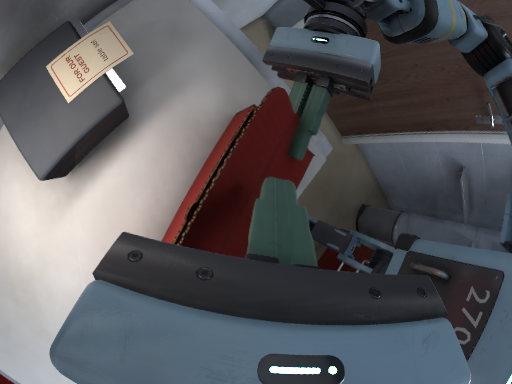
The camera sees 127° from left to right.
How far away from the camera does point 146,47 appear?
231 millimetres

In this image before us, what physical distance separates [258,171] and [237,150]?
0.127 feet

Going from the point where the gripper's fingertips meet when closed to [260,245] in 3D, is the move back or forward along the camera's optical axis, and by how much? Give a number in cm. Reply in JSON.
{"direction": "back", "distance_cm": 6.3}

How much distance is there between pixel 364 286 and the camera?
0.201 ft

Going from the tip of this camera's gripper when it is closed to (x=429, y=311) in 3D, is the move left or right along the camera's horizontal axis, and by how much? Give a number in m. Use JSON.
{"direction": "right", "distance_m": 0.042}

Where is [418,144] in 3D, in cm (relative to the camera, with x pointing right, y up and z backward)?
(99.4, 29.1, -115.6)

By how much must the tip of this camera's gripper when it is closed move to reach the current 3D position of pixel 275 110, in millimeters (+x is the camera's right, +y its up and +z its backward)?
(1, 61, -15)

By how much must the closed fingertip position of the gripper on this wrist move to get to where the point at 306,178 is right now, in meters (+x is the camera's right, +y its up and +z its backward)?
(0.066, 0.021, -0.209)

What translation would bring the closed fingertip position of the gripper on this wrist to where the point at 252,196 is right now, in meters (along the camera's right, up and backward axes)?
(-0.017, -0.004, -0.039)

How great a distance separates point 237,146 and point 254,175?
3.9cm

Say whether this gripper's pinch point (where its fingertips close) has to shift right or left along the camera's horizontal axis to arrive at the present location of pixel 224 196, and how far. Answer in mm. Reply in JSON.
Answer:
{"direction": "left", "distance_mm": 35}

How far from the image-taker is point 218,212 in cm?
15.8

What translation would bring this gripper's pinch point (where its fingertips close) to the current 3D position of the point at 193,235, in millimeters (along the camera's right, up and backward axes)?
(-54, -28, 9)

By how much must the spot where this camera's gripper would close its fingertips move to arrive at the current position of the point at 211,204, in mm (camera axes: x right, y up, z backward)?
(-42, -8, 5)

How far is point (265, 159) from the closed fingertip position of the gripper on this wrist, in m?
0.042

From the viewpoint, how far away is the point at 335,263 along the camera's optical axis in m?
1.291

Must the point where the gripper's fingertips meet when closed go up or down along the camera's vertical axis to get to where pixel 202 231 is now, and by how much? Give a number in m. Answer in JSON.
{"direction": "down", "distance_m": 0.026}

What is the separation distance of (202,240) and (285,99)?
0.406ft

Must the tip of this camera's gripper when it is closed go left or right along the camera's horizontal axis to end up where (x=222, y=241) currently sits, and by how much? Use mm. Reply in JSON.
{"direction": "left", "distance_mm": 40}

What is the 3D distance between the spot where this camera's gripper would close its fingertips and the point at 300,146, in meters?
0.077
